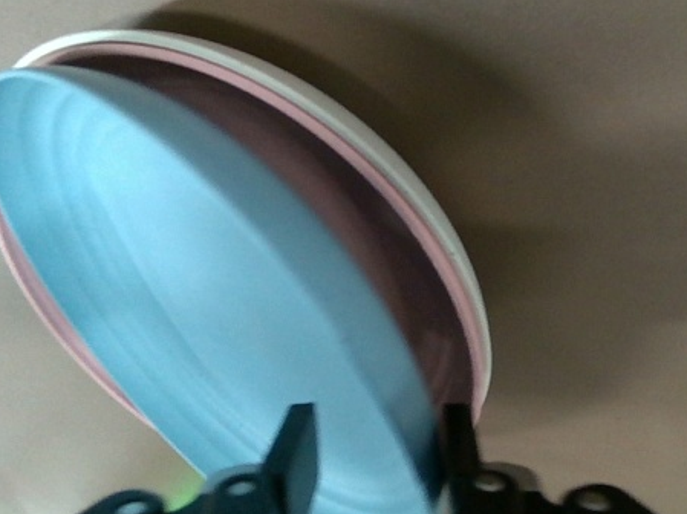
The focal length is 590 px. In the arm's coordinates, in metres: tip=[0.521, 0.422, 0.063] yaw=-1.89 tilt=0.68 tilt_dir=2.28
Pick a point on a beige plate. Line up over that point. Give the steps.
Beige plate: at (239, 66)
Where the gripper would land: (418, 353)
Error right in the picture ≈ -0.048 m
Error up in the picture ≈ 0.086 m
Picture right, in the arm's axes = (cos(yaw), sin(yaw)) = (cos(-1.89), sin(-1.89)) = (-0.314, -0.949)
Picture up, in the arm's axes = (-sin(yaw), cos(yaw)) = (0.949, -0.314)
Move = error right · picture right + error up · picture up = -0.048 · (-0.314, -0.949) + 0.086 · (0.949, -0.314) = (0.097, 0.019) m
Target = tip + move = (0.521, 0.422) + (0.097, 0.019) = (0.618, 0.441) m
Length of the move = √(0.097² + 0.019²) = 0.099 m
Lined up before the move (within 0.02 m)? 0.099 ≥ 0.02, so no
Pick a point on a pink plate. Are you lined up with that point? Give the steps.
Pink plate: at (326, 164)
Where the gripper would land: (418, 353)
Error right in the picture ≈ -0.030 m
Error up in the picture ≈ 0.056 m
Picture right, in the arm's axes = (cos(yaw), sin(yaw)) = (cos(-1.89), sin(-1.89)) = (-0.314, -0.949)
Picture up, in the arm's axes = (-sin(yaw), cos(yaw)) = (0.949, -0.314)
Move = error right · picture right + error up · picture up = -0.030 · (-0.314, -0.949) + 0.056 · (0.949, -0.314) = (0.063, 0.011) m
Target = tip + move = (0.521, 0.422) + (0.063, 0.011) = (0.584, 0.433) m
Length of the move = √(0.063² + 0.011²) = 0.064 m
Lined up (within 0.02 m)? 0.064 ≥ 0.02, so no
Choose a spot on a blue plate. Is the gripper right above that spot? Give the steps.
Blue plate: at (187, 277)
Where the gripper would land: (418, 353)
Error right in the picture ≈ -0.091 m
Error up in the picture ≈ -0.003 m
Picture right, in the arm's axes = (cos(yaw), sin(yaw)) = (cos(-1.89), sin(-1.89)) = (-0.314, -0.949)
Picture up, in the arm's axes = (-sin(yaw), cos(yaw)) = (0.949, -0.314)
Move = error right · picture right + error up · picture up = -0.091 · (-0.314, -0.949) + (-0.003) · (0.949, -0.314) = (0.026, 0.087) m
Target = tip + move = (0.521, 0.422) + (0.026, 0.087) = (0.547, 0.509) m
Length of the move = √(0.026² + 0.087²) = 0.091 m
Lined up (within 0.02 m)? 0.091 ≥ 0.02, so no
